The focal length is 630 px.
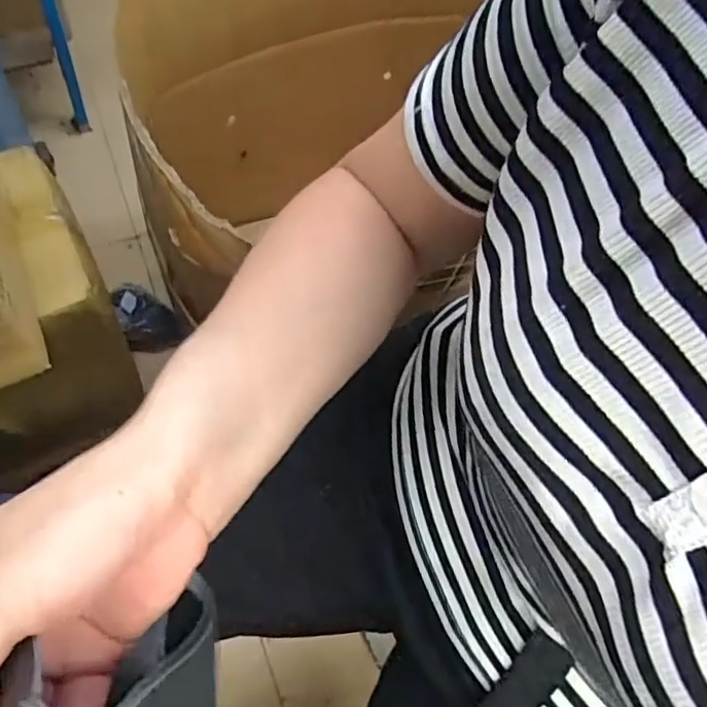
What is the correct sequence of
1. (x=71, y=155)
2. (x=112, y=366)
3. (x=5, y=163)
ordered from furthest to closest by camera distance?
1. (x=71, y=155)
2. (x=112, y=366)
3. (x=5, y=163)

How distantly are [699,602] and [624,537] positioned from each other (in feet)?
0.084

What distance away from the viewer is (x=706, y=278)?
193mm

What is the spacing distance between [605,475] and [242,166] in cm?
104.7

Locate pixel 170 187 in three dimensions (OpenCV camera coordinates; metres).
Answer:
(-0.161, -0.146, 0.531)

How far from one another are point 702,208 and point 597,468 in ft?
0.279

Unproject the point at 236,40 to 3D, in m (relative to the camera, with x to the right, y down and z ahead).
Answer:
(-0.182, -0.482, 0.939)

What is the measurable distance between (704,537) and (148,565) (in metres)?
0.168

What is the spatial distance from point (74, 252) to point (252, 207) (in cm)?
66.0

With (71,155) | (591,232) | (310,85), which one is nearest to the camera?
(591,232)

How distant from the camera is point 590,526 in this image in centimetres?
22.6

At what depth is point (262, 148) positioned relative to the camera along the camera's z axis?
3.763 ft

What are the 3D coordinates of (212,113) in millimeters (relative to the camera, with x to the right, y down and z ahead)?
(-240, -407, 1031)

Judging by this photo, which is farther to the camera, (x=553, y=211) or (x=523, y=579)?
(x=523, y=579)

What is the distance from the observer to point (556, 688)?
0.366m

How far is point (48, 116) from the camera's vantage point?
1.289 meters

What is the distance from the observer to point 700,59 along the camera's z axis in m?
0.194

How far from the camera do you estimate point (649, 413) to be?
8.16 inches

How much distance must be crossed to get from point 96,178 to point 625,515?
1450mm

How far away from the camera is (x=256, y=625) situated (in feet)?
1.581

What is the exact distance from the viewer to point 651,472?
0.211m

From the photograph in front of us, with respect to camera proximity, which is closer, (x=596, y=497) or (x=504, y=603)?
(x=596, y=497)

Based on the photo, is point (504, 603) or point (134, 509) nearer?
point (134, 509)
